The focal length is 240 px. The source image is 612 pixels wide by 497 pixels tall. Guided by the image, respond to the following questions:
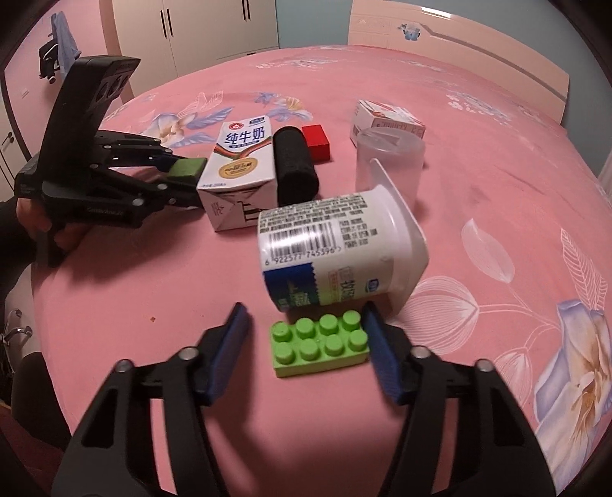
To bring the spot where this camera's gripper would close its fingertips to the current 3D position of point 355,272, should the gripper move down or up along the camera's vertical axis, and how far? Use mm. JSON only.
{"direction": "up", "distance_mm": 28}

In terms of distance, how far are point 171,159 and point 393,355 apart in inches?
8.68

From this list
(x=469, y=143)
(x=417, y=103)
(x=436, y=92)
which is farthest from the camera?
(x=436, y=92)

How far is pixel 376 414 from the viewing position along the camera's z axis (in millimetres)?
81

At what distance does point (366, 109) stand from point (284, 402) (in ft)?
0.715

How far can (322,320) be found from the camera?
9.6 centimetres

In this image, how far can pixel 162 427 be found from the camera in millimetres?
74

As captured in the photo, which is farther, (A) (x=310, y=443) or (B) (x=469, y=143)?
(B) (x=469, y=143)

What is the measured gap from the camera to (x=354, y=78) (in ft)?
1.406

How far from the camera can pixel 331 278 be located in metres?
0.089

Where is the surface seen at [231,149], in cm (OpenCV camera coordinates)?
(-5.5, -7.7, 16.0)

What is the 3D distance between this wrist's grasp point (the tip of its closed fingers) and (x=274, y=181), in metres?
0.079

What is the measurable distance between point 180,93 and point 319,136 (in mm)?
523

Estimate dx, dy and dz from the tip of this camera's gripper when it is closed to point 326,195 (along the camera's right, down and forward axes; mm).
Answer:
(16, -78, 45)

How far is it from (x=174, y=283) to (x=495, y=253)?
0.220m

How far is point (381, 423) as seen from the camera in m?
0.078

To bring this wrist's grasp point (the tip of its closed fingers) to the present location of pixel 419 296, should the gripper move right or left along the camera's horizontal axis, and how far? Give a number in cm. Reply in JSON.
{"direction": "right", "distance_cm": 6.3}

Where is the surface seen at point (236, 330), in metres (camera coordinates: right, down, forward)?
(-0.030, 0.035, 0.097)

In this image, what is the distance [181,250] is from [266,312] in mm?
76

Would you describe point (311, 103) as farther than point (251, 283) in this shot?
Yes

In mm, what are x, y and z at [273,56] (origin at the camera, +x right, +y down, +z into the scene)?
(-137, -877, 784)

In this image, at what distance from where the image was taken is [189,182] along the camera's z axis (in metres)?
0.166

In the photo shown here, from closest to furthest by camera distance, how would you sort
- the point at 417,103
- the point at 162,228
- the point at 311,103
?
the point at 162,228 < the point at 311,103 < the point at 417,103

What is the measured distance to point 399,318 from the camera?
4.31 inches

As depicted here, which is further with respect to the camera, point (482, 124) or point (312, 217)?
point (482, 124)

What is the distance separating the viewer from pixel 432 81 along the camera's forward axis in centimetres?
52.1
